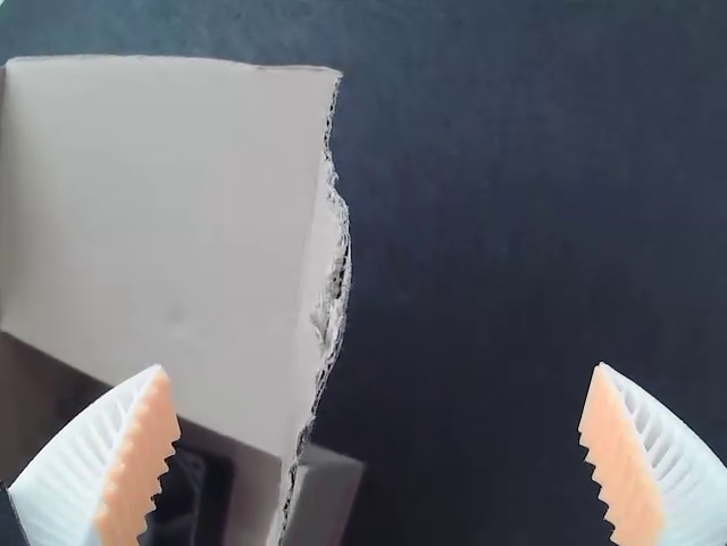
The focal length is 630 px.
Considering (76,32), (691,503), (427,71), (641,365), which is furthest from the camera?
(76,32)

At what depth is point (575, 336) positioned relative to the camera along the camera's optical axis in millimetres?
281

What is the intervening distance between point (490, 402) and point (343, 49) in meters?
0.225

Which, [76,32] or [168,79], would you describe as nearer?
[168,79]

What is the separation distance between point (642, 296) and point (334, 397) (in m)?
0.158

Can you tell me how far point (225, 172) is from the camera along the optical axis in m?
0.194

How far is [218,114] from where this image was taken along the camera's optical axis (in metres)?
0.190

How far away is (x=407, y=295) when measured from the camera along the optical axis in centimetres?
30.5

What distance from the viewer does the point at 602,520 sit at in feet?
0.829

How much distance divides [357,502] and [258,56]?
0.274m

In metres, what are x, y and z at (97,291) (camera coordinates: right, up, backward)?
(-0.106, -0.002, -0.220)

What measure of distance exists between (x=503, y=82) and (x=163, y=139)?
0.205 metres

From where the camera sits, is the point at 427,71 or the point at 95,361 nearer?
the point at 95,361

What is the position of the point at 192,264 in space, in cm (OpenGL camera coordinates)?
(-6.1, 0.7, -20.5)

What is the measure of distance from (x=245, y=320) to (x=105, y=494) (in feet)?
0.373

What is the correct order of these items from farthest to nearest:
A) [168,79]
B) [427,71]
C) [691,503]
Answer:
[427,71] > [168,79] > [691,503]

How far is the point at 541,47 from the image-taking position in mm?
331

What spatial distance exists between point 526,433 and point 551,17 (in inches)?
9.58

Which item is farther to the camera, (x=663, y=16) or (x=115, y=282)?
(x=663, y=16)

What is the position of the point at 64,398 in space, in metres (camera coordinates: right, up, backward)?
(-0.173, -0.063, -0.307)

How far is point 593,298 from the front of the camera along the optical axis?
0.284 m

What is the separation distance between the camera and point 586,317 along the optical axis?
283mm

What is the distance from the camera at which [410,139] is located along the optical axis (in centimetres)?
33.0
